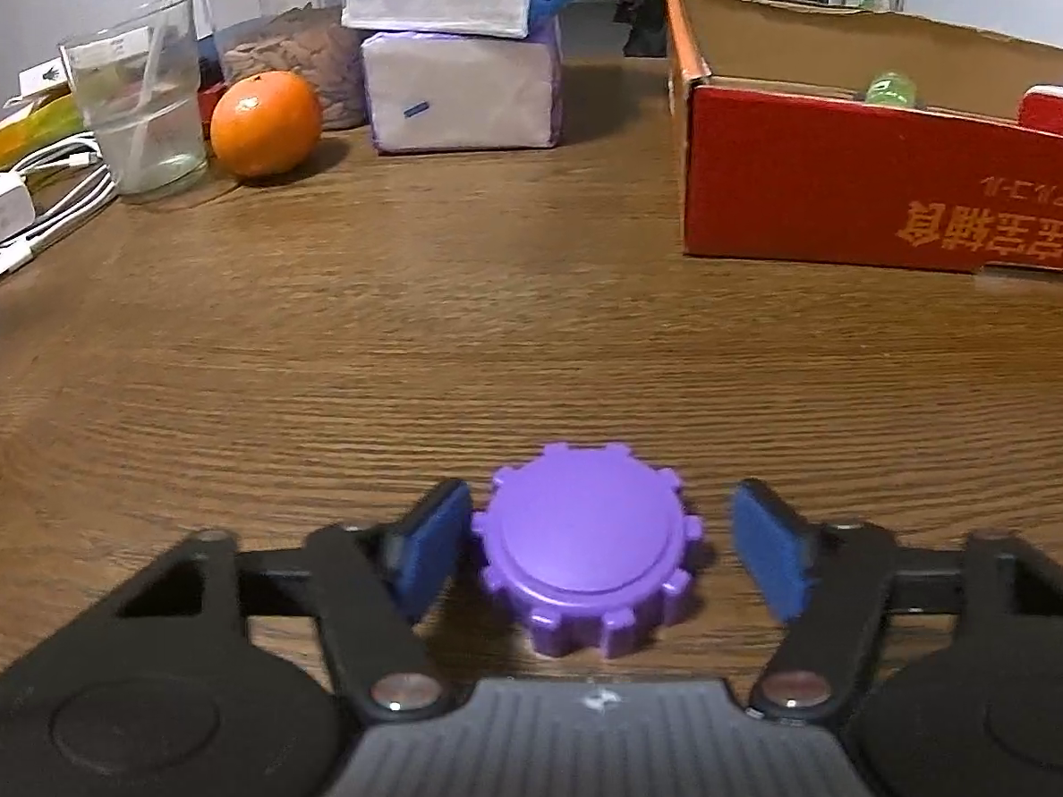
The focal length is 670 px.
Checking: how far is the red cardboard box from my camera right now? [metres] The red cardboard box sits about 0.235m away.
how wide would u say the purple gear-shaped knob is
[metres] Something like 0.045m.
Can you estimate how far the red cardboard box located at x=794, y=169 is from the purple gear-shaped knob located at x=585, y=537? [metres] Roughly 0.158m.
